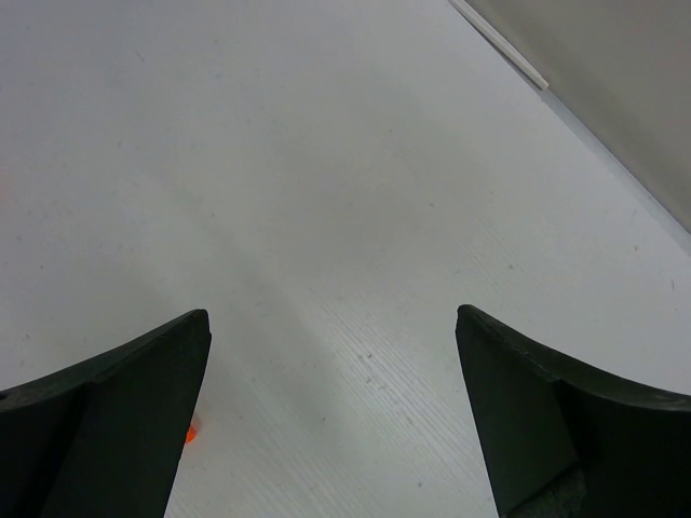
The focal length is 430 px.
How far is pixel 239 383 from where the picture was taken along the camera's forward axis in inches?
12.41

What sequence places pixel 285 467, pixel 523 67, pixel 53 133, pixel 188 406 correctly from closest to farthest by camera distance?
1. pixel 188 406
2. pixel 285 467
3. pixel 53 133
4. pixel 523 67

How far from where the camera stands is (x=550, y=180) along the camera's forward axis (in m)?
0.39

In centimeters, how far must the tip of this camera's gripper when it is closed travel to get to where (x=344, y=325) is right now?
18.9

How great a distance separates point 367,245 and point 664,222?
0.29 m

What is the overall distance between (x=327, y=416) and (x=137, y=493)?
233mm

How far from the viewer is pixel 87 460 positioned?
0.259 feet

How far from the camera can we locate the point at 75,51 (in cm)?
35.4

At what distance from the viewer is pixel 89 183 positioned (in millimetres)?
332

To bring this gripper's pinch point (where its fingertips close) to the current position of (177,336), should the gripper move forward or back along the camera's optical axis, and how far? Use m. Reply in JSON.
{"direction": "back", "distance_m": 0.029}

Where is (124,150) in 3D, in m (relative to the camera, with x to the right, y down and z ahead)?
(-0.180, -0.090, 0.342)

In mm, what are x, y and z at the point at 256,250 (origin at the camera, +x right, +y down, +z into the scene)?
(-72, -9, 339)

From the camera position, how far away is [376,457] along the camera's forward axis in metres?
0.32

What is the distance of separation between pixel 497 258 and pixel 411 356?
113mm

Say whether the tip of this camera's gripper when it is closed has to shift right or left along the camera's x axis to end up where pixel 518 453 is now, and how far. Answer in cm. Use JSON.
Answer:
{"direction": "right", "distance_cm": 4.4}

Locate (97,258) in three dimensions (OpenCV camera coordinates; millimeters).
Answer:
(-189, -3, 321)

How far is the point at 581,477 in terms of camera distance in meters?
0.07

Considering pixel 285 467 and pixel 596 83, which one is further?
pixel 596 83

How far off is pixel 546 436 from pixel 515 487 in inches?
0.95

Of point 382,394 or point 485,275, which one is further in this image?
point 485,275

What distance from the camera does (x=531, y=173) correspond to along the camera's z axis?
389 millimetres

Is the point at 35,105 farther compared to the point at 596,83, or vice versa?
the point at 596,83

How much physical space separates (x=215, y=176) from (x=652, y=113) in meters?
0.38

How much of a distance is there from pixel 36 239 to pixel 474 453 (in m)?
0.37

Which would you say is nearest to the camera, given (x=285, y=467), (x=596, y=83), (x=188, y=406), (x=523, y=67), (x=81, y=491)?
(x=81, y=491)

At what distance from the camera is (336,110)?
1.231ft

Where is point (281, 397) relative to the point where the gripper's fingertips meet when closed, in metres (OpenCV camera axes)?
(-0.044, 0.082, 0.168)
